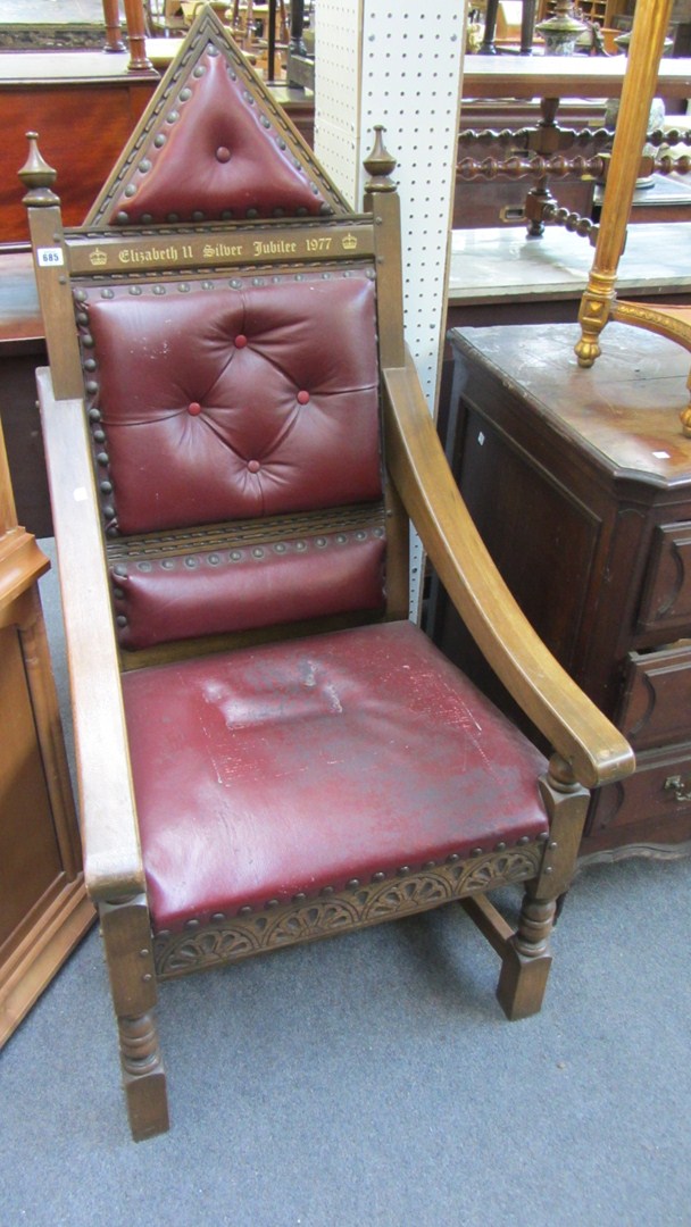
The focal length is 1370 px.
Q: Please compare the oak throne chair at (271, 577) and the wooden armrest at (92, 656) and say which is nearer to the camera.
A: the wooden armrest
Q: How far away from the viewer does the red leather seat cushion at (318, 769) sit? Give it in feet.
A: about 6.1 ft
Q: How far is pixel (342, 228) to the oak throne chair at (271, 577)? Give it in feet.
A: about 1.7 ft
